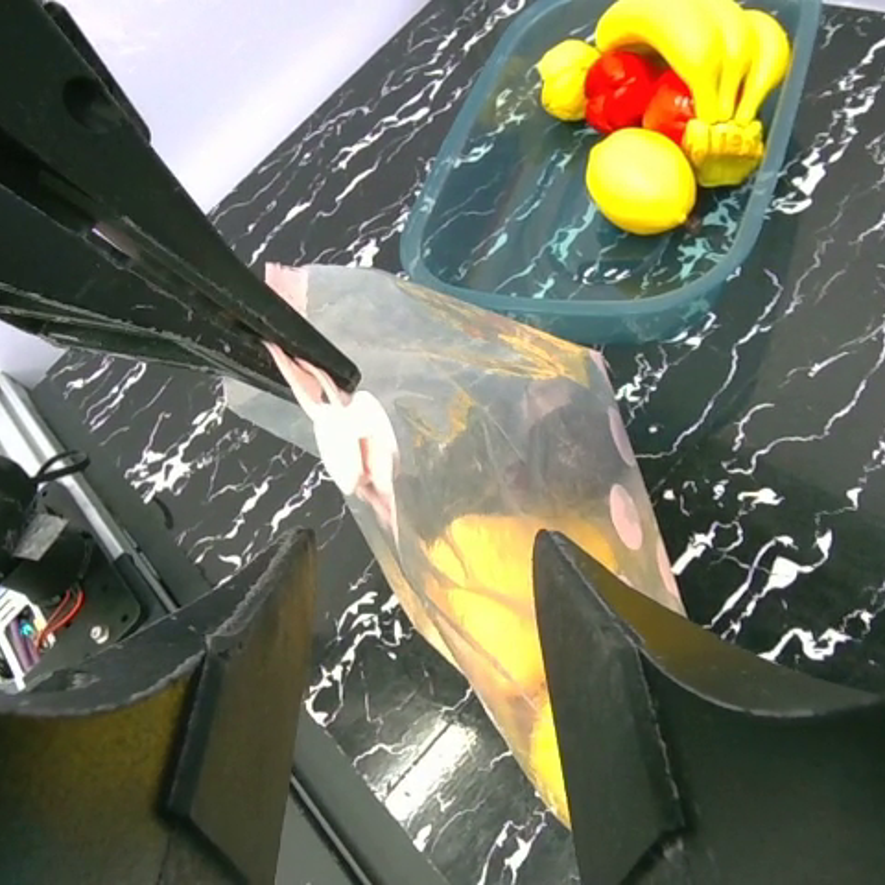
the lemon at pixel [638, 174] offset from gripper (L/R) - 14.9 centimeters to the right.
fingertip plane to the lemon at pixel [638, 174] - 39.2 centimeters.
